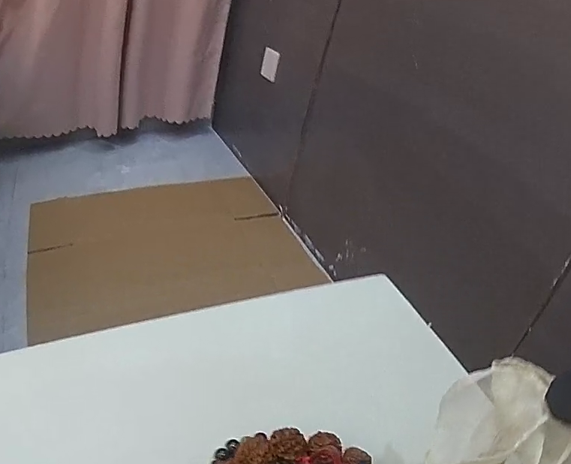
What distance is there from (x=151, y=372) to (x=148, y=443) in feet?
0.154

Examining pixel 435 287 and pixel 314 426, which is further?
pixel 435 287

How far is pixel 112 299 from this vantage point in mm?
935

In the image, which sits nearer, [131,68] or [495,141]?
[495,141]

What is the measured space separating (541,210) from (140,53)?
1.327m

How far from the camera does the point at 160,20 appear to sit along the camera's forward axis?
140.4cm

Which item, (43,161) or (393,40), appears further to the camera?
(43,161)

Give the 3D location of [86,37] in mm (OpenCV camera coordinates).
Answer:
(-648, -671, 1325)

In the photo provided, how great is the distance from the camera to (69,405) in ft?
0.723

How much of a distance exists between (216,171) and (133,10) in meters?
0.632

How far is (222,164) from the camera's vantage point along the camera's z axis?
1548 millimetres

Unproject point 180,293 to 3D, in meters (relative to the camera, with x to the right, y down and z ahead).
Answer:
(-0.228, 0.125, 0.981)

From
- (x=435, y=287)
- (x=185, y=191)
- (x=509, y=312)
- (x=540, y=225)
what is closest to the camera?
(x=540, y=225)

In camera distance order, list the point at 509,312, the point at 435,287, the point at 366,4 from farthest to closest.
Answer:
the point at 366,4 > the point at 435,287 > the point at 509,312

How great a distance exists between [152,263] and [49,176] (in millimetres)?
602

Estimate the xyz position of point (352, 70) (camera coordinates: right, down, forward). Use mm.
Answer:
(135, -365, 975)

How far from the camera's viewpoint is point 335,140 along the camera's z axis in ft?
3.459

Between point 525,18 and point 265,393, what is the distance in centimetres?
65.2

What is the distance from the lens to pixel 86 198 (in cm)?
125.8

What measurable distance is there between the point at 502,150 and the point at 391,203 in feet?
0.934

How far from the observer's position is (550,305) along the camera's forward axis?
579 millimetres

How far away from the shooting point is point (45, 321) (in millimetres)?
855

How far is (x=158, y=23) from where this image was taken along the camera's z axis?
4.624 ft
